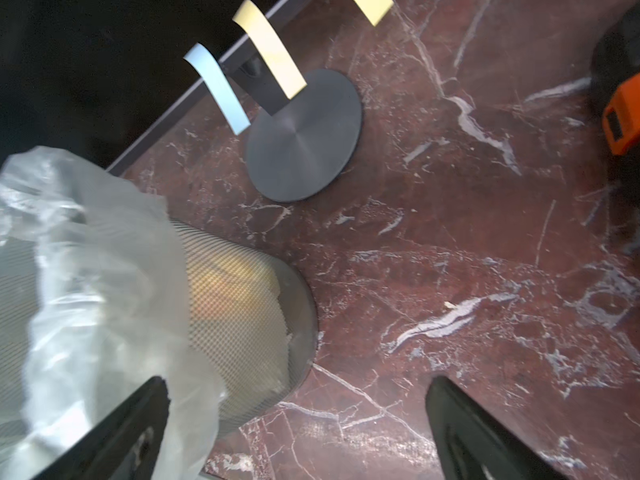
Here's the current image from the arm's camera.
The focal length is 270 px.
How far is the yellow sticky note near <251, 19> from the end effector fingertips?
(A) 17 cm (B) 25 cm (C) 37 cm
B
